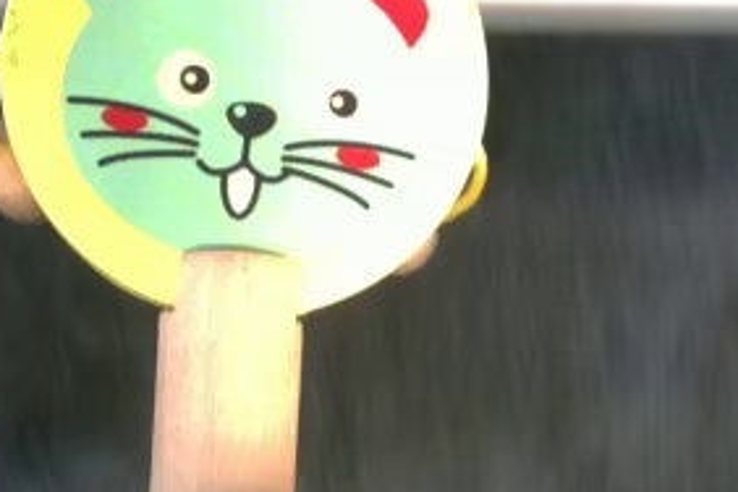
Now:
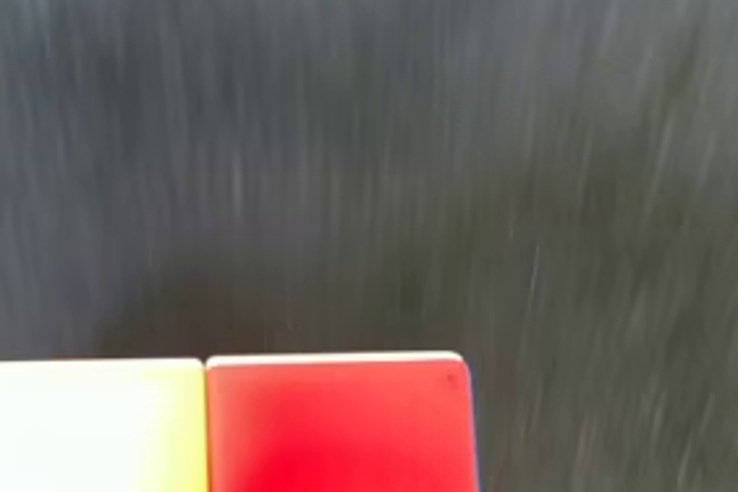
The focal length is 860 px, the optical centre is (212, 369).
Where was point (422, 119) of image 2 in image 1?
out of view
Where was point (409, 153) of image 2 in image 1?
out of view
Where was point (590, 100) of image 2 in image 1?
out of view
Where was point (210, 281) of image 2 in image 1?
out of view
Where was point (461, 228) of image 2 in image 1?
out of view
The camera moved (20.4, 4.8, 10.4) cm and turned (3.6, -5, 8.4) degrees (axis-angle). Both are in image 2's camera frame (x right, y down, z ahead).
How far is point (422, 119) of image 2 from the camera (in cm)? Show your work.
Same point in image 1: out of view, so can't triangulate
Depth by eye ≈ 16.5 cm
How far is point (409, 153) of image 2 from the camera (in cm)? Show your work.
Same point in image 1: out of view, so can't triangulate
Depth by eye ≈ 16.3 cm
